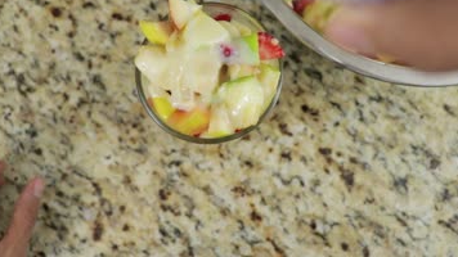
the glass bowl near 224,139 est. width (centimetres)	8.9
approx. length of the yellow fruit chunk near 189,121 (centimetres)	2.5
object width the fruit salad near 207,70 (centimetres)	9.0
